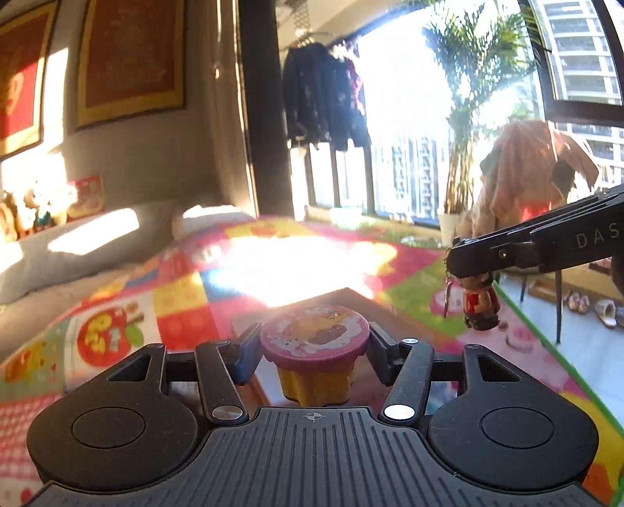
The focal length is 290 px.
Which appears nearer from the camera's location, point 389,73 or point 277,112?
point 277,112

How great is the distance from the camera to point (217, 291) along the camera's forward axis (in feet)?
1.661

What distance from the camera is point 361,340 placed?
11.7 centimetres

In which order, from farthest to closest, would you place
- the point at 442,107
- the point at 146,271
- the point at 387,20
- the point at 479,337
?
the point at 387,20
the point at 442,107
the point at 146,271
the point at 479,337

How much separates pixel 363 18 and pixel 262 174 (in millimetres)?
2444

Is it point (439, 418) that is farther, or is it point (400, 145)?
point (400, 145)

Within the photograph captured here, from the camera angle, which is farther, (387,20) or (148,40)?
(387,20)

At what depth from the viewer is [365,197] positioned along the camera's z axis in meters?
3.306

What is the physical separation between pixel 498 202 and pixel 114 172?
1.768 m

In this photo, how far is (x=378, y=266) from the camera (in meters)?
0.636

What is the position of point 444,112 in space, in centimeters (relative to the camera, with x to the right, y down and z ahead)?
(96.5, -106.1, 180.0)

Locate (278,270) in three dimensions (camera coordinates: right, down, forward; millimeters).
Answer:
(-70, 27, 579)

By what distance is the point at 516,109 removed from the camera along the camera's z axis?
4.538 ft

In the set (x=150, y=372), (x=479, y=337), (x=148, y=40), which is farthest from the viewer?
(x=148, y=40)

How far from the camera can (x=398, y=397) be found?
0.067m

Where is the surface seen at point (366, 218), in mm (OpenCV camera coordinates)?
(581, -426, 3126)

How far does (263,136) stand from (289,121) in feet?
1.703

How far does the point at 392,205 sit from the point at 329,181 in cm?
108.3

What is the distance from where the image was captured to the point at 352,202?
143.68 inches

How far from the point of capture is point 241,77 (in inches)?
42.09

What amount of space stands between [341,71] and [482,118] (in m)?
1.075

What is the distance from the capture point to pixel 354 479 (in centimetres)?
4.1

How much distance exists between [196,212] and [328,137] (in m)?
1.219
